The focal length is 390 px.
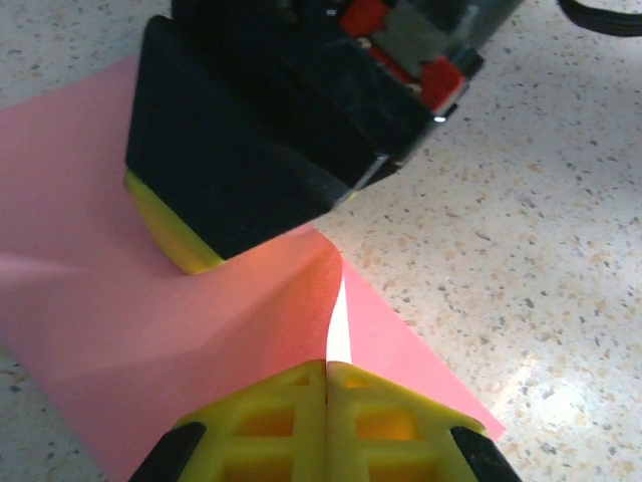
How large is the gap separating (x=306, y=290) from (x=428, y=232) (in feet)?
0.17

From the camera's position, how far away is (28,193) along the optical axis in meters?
0.14

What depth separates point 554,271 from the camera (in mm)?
150

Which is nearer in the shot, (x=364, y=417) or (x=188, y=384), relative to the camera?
(x=364, y=417)

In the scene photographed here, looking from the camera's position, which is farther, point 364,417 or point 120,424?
point 120,424

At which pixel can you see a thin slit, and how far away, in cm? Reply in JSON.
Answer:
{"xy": [339, 321], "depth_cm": 13.6}

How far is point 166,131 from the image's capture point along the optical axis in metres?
0.09

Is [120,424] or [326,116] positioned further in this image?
[120,424]

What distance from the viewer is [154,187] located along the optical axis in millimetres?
97

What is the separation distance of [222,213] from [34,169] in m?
0.10

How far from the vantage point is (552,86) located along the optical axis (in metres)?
0.18

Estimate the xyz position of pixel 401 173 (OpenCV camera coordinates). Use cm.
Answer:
(3.2, -2.7, 15.6)

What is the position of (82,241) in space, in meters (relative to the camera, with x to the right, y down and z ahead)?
(-0.083, 0.000, 0.134)

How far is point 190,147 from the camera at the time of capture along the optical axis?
91 mm

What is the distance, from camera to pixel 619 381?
0.458ft

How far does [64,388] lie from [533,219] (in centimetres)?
17.7

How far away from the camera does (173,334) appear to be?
12.8 cm

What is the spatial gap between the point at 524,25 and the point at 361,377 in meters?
0.19
